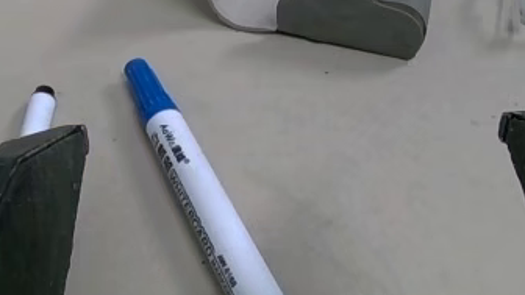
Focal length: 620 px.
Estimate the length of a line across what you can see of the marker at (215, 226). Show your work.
Real size ≈ 1.1 cm
Endpoints: (197, 236), (237, 216)
Size in pixels = √((237 - 197)² + (236 - 216)²) = 45 px
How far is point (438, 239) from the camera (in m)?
0.155
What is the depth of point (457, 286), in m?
0.146
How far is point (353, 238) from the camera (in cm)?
15.6
